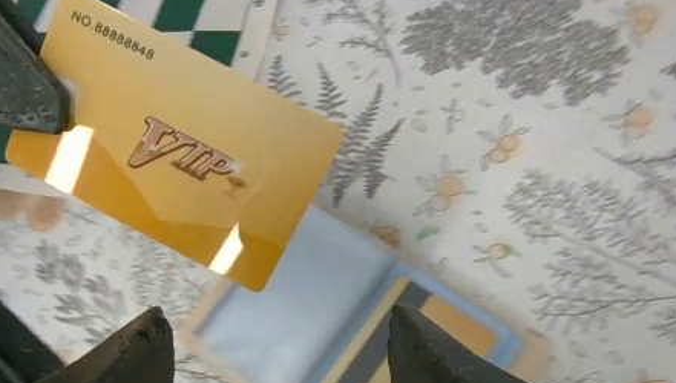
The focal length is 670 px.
Operator: Tell me how far into the scene the gold VIP credit card at pixel x=178, y=150 sits, measured from the camera. (Unit: inches) A rough figure will do.
Robot: around 7 inches
Operator: What's the length of the vector from the gold VIP credit card at pixel x=178, y=150 to pixel x=564, y=340 in inches? A rough figure will do.
Robot: around 8 inches
Operator: please estimate depth for the holder at pixel x=365, y=362
(Unit: inches) A rough figure will do.
Robot: around 12 inches
